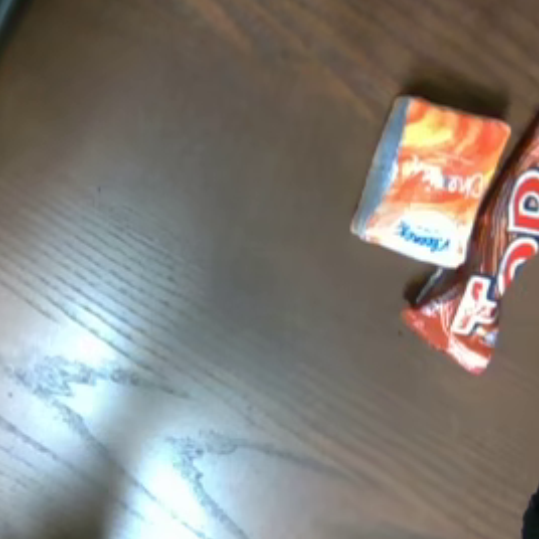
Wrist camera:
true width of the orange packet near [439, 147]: 5 cm
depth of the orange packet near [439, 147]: 31 cm
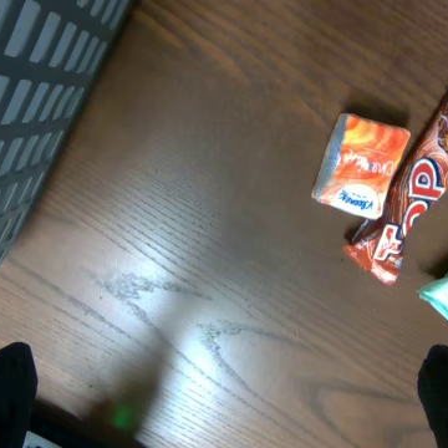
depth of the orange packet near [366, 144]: 31 cm
